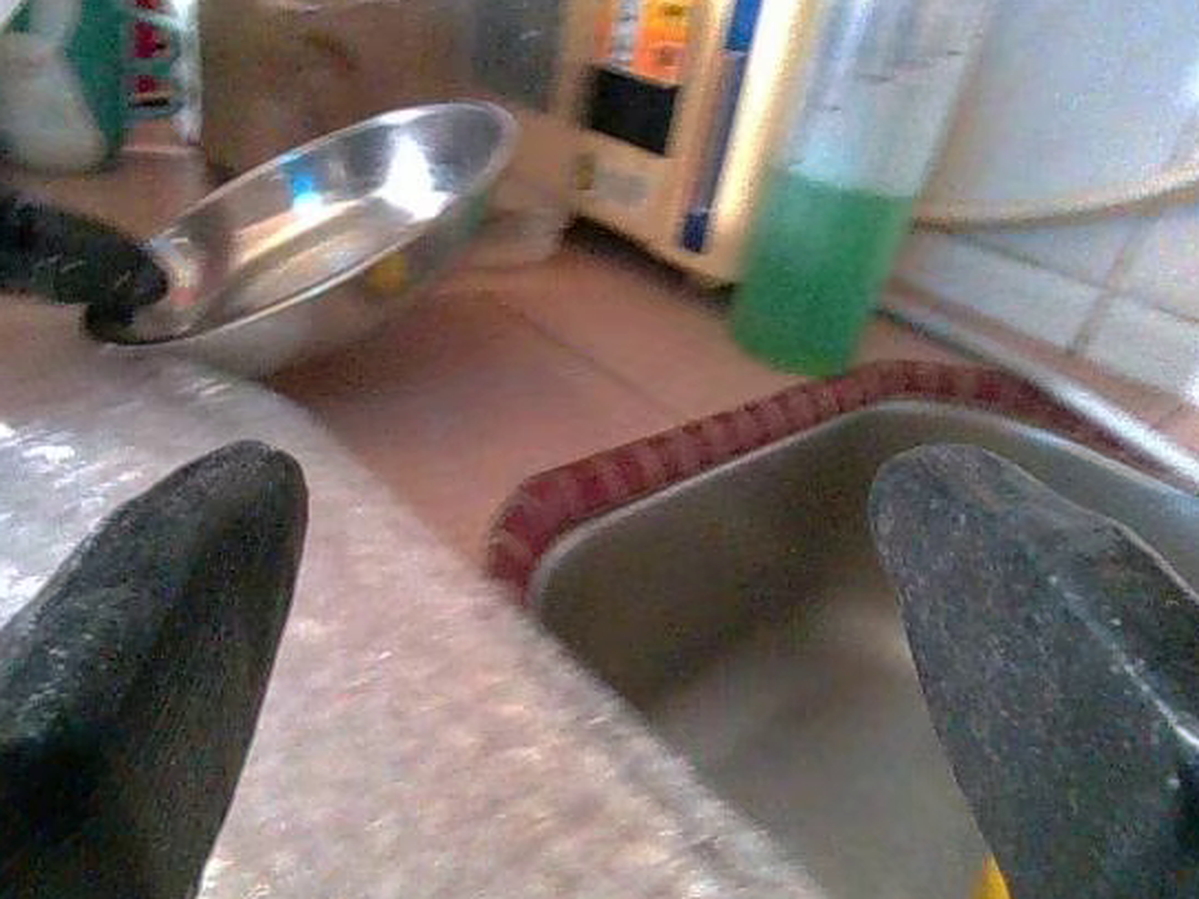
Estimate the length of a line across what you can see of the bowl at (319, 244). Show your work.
Actual span ≈ 14.2 cm
Opposite edges: (125, 341), (512, 148)
Span in pixels = sqrt((512 - 125)^2 + (341 - 148)^2) = 432 px
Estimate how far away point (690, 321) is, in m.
0.411
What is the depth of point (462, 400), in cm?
31.7
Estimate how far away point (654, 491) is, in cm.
30.9
